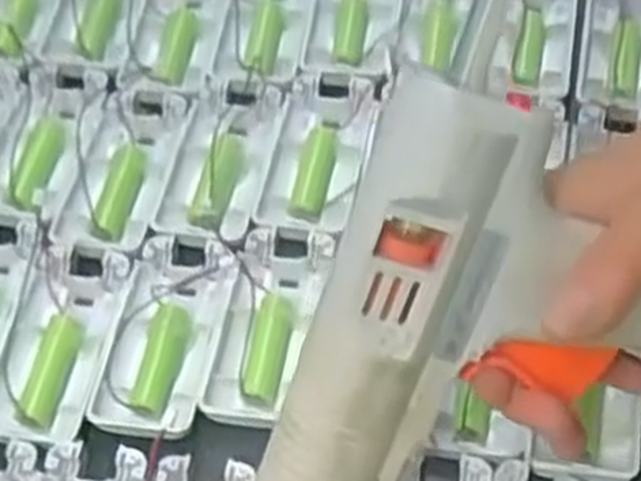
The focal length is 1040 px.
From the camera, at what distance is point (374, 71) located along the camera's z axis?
0.542 metres

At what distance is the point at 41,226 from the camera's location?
1.642ft

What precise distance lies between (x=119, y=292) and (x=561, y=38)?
0.261 meters

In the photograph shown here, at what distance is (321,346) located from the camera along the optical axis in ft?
1.073

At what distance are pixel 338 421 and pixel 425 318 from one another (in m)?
0.044

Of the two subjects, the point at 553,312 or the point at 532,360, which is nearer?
the point at 553,312

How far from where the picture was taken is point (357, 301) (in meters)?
0.322

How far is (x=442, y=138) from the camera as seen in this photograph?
302 mm

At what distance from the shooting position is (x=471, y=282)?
0.324 metres

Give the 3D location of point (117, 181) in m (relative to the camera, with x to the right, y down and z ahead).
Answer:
(-0.097, -0.027, 0.521)

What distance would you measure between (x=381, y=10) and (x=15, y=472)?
0.311 m

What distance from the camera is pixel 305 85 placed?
0.544 metres

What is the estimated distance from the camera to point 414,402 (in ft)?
1.122

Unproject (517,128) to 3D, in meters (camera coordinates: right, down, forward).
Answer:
(0.058, -0.033, 0.309)

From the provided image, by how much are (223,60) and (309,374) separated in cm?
26.7

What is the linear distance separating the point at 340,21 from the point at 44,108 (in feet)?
0.538

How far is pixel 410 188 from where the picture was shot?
1.005 ft

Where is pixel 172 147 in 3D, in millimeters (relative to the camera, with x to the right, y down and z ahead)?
(-72, -44, 526)

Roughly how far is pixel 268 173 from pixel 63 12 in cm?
15.1
